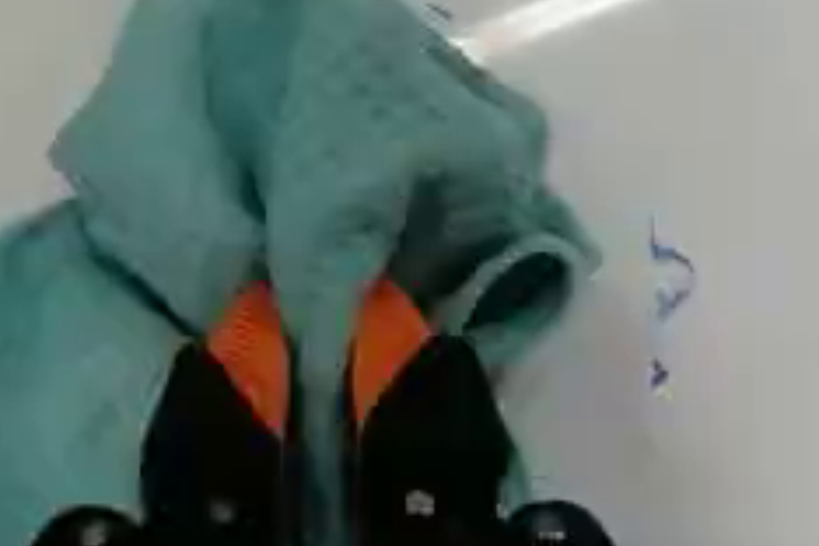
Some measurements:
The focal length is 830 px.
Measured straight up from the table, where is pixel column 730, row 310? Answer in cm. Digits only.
0.0

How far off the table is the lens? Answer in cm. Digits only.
21.5

